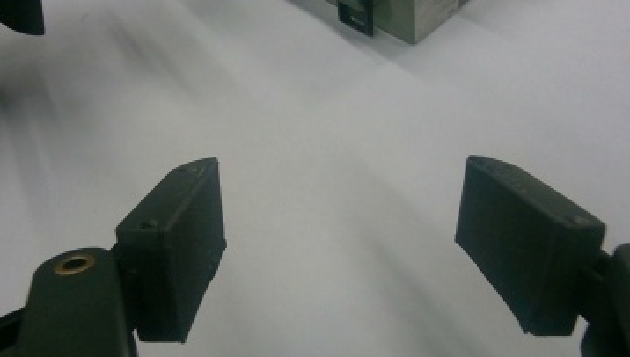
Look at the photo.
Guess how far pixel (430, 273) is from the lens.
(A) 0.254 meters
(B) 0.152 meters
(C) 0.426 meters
(B)

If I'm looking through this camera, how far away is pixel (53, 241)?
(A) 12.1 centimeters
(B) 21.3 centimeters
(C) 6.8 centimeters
(B)

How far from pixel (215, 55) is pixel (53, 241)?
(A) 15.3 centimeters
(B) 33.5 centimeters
(A)

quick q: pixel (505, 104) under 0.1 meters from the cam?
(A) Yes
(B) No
(B)

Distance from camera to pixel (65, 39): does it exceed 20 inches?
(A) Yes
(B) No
(B)

